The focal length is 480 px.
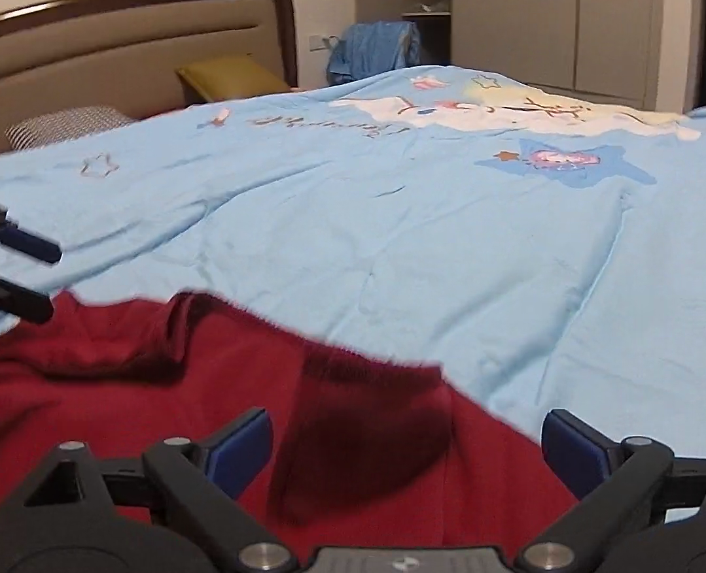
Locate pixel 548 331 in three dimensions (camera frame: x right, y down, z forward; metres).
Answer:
(0.137, 0.032, 0.321)

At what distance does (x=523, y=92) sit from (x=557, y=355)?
1.368 metres

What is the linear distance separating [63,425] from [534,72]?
281.8cm

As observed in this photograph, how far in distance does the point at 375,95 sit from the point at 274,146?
60.8 cm

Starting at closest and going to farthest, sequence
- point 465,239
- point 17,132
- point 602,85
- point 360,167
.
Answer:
point 465,239
point 360,167
point 17,132
point 602,85

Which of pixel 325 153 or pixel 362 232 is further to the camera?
pixel 325 153

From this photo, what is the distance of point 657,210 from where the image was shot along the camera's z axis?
480 millimetres

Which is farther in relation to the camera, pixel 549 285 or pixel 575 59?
pixel 575 59

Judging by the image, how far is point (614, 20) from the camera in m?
2.016

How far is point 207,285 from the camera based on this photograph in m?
0.424

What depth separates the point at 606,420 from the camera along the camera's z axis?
241 millimetres

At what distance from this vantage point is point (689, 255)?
1.255 ft

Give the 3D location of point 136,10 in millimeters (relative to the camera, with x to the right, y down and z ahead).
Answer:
(-881, -1075, 1553)

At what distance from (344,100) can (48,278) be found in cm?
106.9

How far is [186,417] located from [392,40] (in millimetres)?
2658

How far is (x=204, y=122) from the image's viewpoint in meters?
1.086

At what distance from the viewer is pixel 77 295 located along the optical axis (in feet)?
1.344

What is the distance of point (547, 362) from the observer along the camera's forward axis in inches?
11.56

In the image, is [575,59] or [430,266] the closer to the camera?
[430,266]

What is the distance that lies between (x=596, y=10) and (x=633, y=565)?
279.3 centimetres

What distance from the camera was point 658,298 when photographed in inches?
13.19

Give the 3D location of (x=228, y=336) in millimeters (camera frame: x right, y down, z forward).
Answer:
(-83, 32, 315)

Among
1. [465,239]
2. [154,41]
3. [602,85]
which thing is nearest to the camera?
[465,239]
